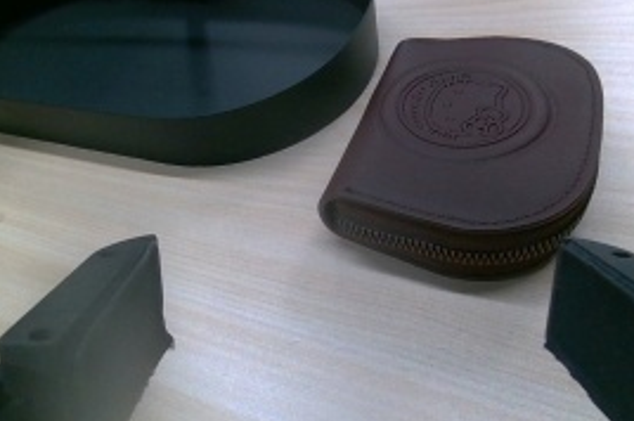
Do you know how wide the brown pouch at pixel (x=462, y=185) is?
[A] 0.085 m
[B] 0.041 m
A
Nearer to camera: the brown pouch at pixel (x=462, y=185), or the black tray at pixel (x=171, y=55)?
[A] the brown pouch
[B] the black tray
A
